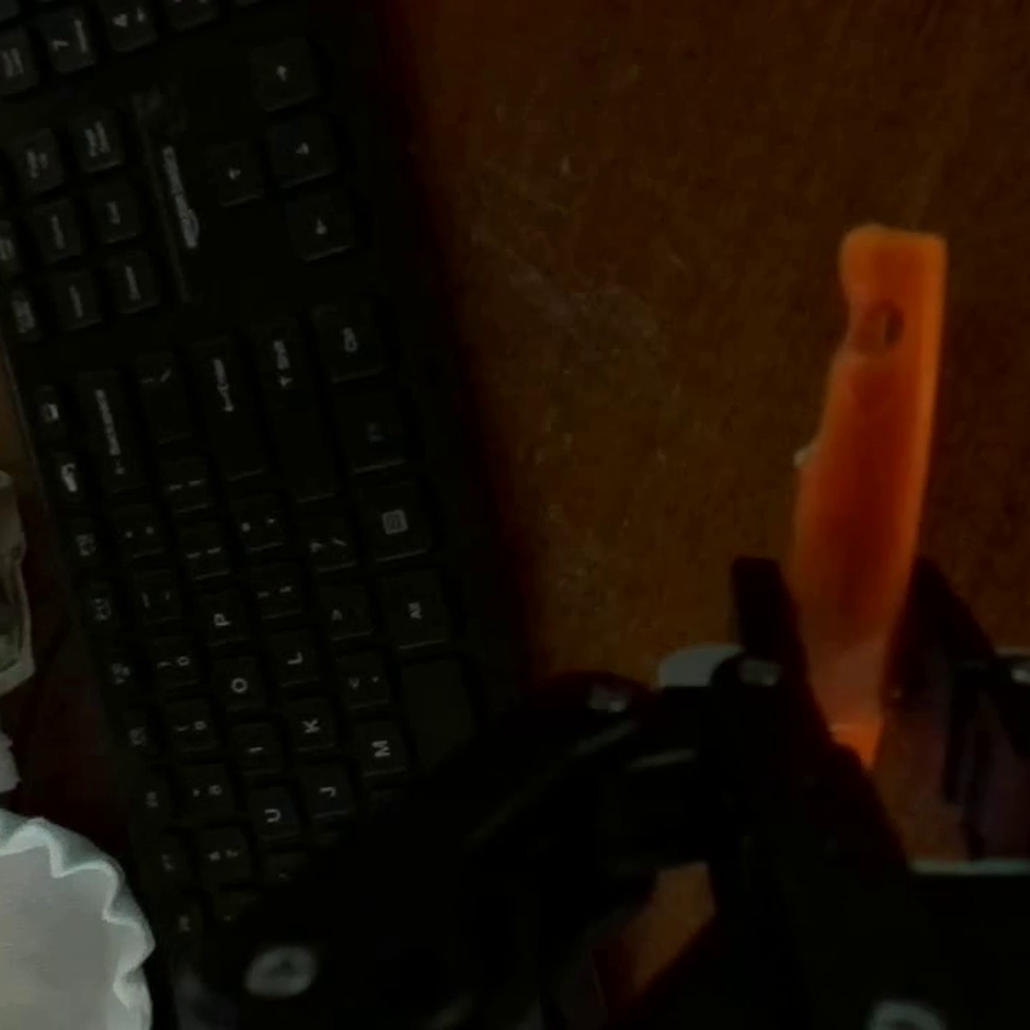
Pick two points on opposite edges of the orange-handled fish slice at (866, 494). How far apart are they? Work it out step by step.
Real span ≈ 1.8 cm
Opposite edges: (800, 486), (922, 502)
Apparent span = √((922 - 800)² + (502 - 486)²) = 123 px
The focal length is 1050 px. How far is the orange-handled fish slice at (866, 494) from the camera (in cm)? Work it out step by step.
Depth = focal length × real span / apparent span = 1050 × 1.8 / 123 = 15.4 cm
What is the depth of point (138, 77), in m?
0.274
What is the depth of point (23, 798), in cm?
35.3
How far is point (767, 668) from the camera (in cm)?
12.8
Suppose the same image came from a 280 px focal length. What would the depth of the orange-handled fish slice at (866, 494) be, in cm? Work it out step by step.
Depth = focal length × real span / apparent span = 280 × 1.8 / 123 = 4.1 cm
